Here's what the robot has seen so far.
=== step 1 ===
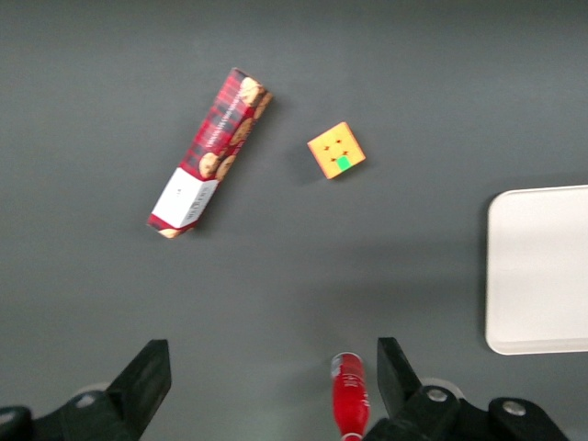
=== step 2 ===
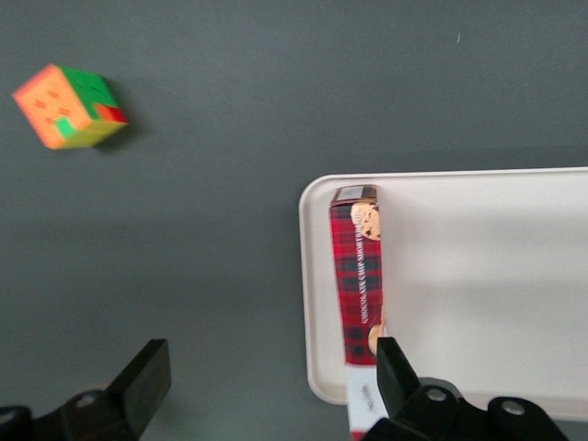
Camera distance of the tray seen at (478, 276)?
34.5 cm
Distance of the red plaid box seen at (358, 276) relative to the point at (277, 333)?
16.1 cm
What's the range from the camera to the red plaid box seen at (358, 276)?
27.3 cm
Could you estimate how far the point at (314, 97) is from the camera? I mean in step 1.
51.6 cm
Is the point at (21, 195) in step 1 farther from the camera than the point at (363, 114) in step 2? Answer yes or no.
Yes
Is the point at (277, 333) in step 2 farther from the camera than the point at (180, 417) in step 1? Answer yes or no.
No
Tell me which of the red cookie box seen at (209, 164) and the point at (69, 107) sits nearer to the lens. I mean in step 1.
The red cookie box seen at (209, 164)
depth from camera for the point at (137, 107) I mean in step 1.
52.7 cm
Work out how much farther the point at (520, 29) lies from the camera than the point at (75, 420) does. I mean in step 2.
19.7 cm
